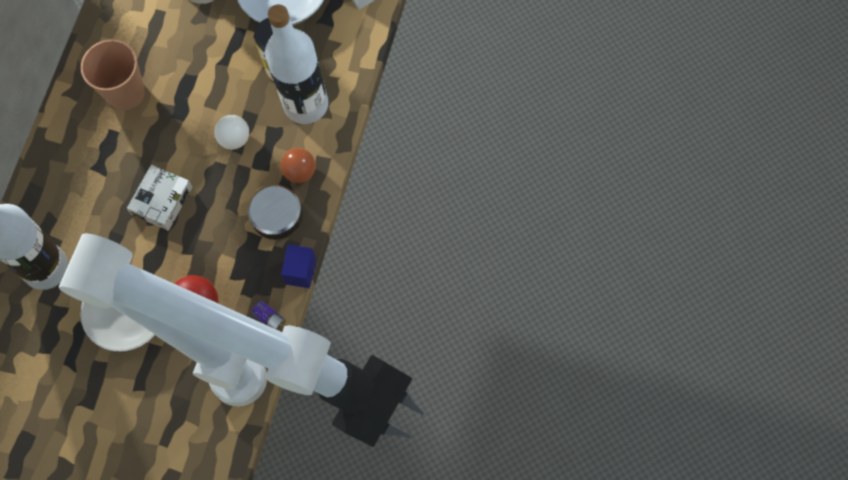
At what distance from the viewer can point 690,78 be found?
310.4 cm

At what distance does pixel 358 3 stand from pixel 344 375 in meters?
0.753

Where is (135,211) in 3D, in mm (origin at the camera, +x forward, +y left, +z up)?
(2023, 467, 46)

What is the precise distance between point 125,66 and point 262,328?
2.327ft

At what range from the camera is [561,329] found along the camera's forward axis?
114.36 inches

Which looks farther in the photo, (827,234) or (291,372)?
(827,234)

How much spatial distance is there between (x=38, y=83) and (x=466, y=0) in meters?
1.123

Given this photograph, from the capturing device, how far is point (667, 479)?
2779 mm

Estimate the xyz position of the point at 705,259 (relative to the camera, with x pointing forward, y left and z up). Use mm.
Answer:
(2945, -663, -46)

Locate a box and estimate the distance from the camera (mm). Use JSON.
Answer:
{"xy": [159, 197], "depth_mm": 2029}

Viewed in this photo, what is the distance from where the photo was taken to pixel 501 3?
3.200 m

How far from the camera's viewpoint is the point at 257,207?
200.9 cm

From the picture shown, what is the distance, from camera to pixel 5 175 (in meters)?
2.585

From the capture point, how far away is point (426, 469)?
2811 millimetres

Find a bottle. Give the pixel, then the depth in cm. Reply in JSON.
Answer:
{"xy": [295, 69], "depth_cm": 191.5}

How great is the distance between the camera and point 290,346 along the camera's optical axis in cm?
161.5

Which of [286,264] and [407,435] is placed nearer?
[407,435]

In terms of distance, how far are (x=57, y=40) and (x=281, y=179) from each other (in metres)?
0.879

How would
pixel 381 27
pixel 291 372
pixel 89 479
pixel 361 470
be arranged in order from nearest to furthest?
pixel 291 372 < pixel 89 479 < pixel 381 27 < pixel 361 470
